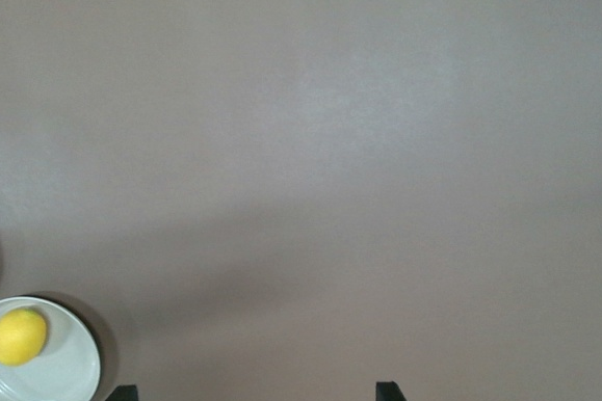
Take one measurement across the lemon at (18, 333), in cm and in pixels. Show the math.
Physical span ≈ 7.6 cm
Edge pixels: (18, 309), (18, 365)
Span in the image = 365 - 309 = 56 px
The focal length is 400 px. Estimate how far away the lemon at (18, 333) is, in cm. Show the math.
Distance = focal length * physical span / span in the image = 400 * 7.6 / 56 = 54.3 cm
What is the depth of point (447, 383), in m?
0.589
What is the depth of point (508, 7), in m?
0.489
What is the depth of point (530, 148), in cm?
52.1
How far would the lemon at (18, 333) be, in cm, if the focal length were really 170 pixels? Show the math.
Distance = focal length * physical span / span in the image = 170 * 7.6 / 56 = 23.1 cm
